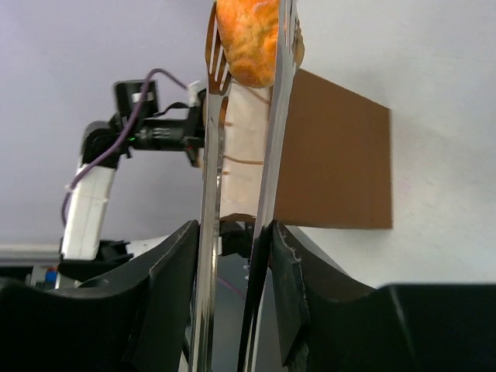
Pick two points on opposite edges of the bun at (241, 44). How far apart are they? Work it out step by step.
Physical span ≈ 2.7 cm
Edges: (222, 44), (276, 44)
Span in the image = 276 − 222 = 54 px
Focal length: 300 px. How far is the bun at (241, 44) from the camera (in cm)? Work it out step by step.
Depth = focal length × physical span / span in the image = 300 × 2.7 / 54 = 15.0 cm
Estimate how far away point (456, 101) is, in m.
0.440
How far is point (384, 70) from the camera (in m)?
0.550
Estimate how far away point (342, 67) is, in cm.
63.5
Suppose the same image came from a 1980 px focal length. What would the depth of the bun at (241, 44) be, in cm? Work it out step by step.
Depth = focal length × physical span / span in the image = 1980 × 2.7 / 54 = 99.0 cm
